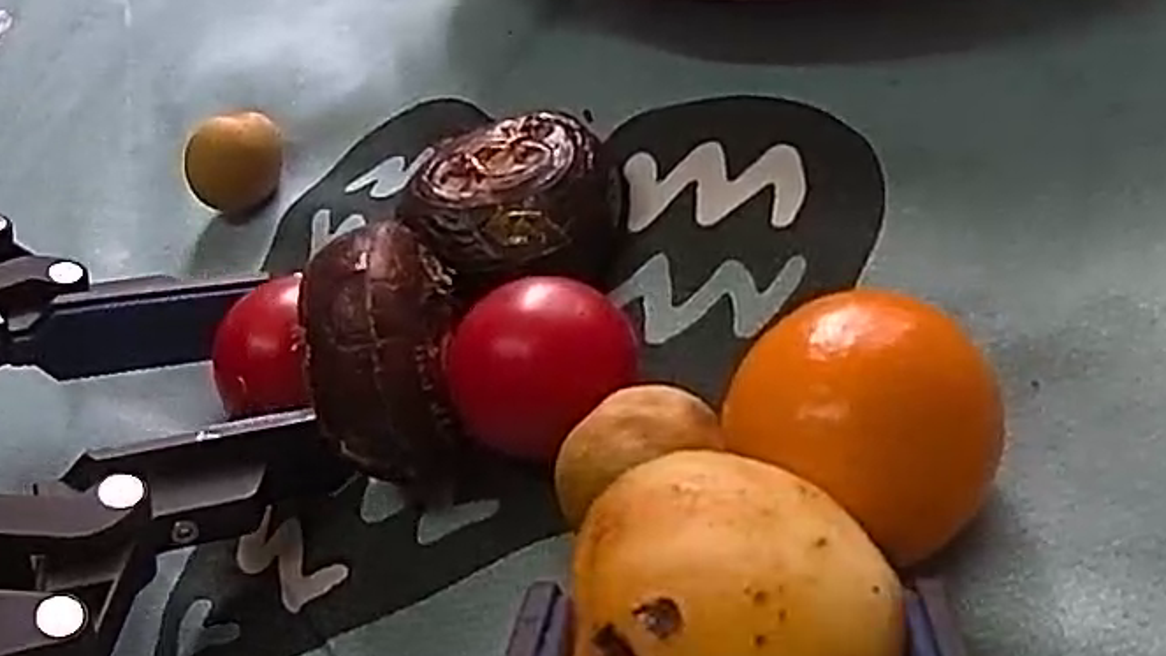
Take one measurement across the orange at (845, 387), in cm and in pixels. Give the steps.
Real size: about 3.6 cm
Endpoints: (766, 333), (991, 487)
Apparent size = sqrt((991 - 766)^2 + (487 - 333)^2) = 273 px
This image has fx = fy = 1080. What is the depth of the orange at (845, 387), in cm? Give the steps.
Depth = focal length * real size / apparent size = 1080 * 3.6 / 273 = 14.2 cm
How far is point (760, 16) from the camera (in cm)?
24.1
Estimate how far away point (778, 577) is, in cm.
10.3
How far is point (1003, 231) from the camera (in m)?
0.183
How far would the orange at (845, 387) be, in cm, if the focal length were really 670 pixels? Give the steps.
Depth = focal length * real size / apparent size = 670 * 3.6 / 273 = 8.8 cm
